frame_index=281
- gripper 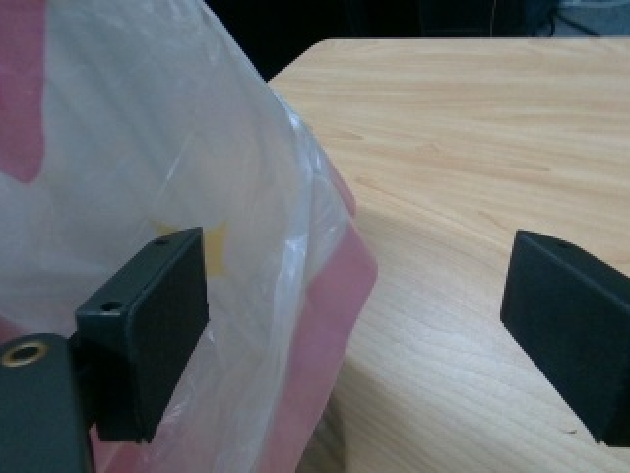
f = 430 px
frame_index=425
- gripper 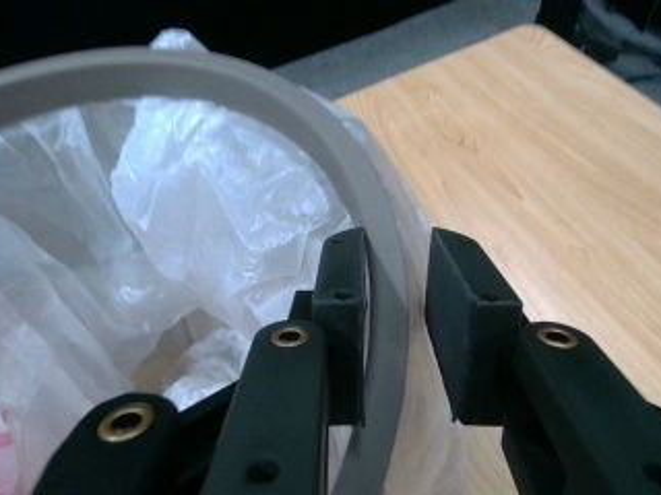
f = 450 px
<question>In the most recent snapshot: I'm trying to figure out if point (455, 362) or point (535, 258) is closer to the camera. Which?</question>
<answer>That would be point (455, 362).</answer>
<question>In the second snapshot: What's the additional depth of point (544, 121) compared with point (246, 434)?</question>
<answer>by 41.2 cm</answer>
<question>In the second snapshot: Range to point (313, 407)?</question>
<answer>I'd estimate 5.8 cm.</answer>
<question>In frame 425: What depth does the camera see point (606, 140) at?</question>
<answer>Somewhere near 43.7 cm.</answer>
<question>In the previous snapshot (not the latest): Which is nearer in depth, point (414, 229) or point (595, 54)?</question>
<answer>That would be point (414, 229).</answer>
